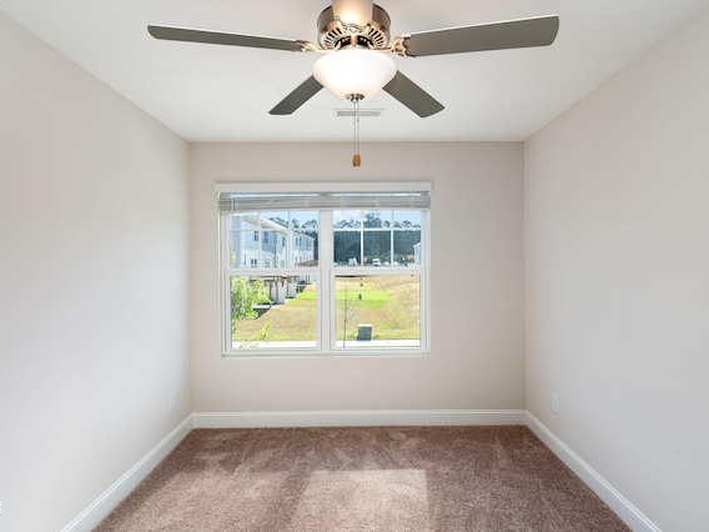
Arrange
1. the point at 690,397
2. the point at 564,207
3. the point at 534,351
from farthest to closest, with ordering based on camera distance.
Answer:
1. the point at 534,351
2. the point at 564,207
3. the point at 690,397

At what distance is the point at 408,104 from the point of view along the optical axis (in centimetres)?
178

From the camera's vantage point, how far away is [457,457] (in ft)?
9.16

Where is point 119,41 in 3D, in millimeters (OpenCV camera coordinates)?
(-1103, -1052, 1844)

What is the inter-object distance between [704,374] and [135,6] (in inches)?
110

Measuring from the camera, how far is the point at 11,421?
165 cm

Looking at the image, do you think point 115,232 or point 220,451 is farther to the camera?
point 220,451

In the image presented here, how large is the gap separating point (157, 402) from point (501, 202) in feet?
10.3

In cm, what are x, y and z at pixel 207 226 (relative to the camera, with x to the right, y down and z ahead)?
(-126, -34, 338)

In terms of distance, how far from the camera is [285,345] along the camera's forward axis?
352 centimetres

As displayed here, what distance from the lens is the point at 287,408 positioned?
338cm

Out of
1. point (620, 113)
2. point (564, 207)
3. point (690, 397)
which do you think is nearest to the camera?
point (690, 397)

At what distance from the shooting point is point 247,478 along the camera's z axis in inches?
101

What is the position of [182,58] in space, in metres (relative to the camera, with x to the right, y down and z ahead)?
(-0.87, -1.05, 1.99)

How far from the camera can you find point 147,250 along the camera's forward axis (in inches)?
107

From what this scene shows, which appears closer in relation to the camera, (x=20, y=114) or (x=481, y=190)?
(x=20, y=114)

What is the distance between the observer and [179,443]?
10.1 feet

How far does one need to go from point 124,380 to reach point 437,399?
2375 mm

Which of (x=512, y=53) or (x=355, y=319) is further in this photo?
(x=355, y=319)

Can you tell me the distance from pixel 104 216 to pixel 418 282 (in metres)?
2.40

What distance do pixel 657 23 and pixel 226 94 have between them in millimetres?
2221

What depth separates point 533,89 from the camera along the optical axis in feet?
7.57

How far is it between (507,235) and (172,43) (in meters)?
2.76
